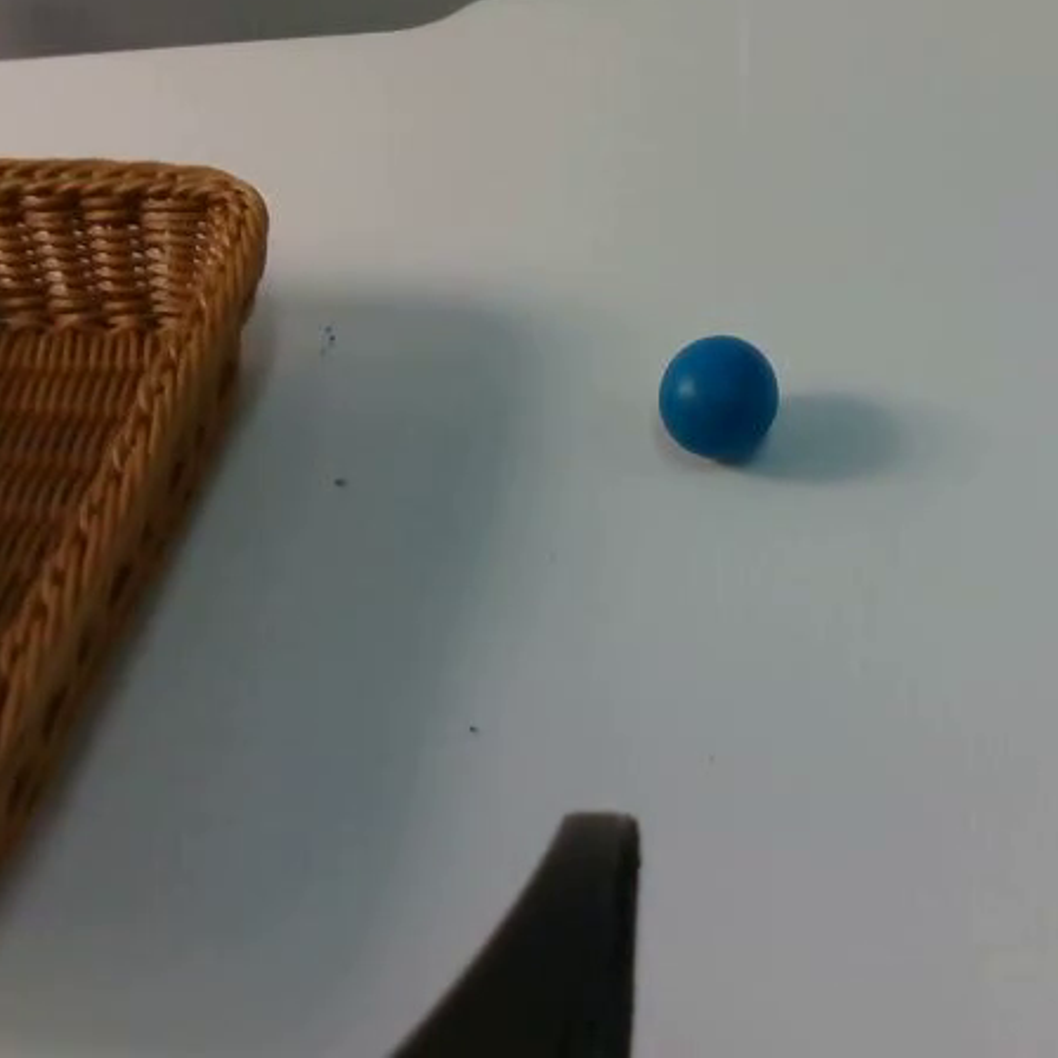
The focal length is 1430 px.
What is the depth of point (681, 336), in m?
0.57
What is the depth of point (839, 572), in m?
0.49
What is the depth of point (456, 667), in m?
0.47
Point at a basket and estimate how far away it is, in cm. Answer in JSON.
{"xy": [83, 350], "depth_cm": 56.0}
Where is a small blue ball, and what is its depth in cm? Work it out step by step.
Position in the image: (719, 393)
Edges: (719, 336), (719, 461)
Size in the image = 461 − 336 = 125 px
Real size ≈ 4.5 cm
Depth = focal length × real size / size in the image = 1430 × 4.5 / 125 = 51.5 cm
